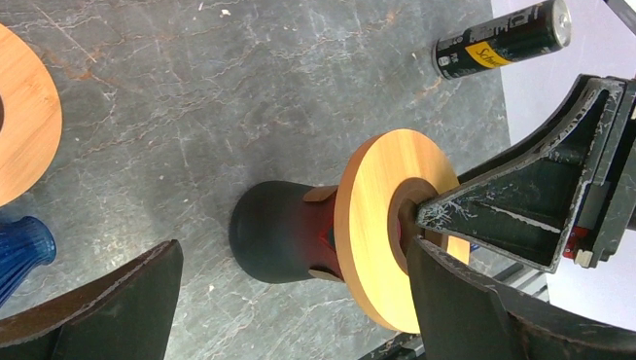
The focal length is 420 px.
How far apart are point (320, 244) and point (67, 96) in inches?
7.76

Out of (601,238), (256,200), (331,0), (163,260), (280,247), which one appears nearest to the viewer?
(163,260)

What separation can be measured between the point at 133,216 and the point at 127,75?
104 mm

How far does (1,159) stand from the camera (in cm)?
22.9

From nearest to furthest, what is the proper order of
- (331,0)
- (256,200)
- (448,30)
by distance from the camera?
(256,200)
(331,0)
(448,30)

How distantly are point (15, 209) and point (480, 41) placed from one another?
0.498 m

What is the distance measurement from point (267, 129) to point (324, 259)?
0.503 ft

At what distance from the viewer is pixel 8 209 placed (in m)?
0.249

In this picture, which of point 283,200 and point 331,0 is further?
point 331,0

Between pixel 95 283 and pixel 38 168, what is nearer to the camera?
pixel 95 283

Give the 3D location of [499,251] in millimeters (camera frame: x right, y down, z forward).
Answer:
(103, 41, 241)

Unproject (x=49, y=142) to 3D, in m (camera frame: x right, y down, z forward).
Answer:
(-0.163, -0.023, 0.246)

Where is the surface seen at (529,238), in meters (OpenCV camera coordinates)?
(0.118, 0.033, 0.238)

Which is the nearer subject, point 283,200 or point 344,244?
point 344,244

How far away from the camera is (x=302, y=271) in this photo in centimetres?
30.7

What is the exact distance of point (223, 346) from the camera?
336mm

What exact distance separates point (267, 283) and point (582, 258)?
24.2 centimetres

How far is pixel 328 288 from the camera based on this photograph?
16.39 inches

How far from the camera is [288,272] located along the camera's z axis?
31.8cm

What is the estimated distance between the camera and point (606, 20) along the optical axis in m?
0.625

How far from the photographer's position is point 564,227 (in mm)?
220

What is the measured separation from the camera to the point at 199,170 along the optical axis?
0.337m

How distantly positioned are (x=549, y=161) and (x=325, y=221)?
0.132 m
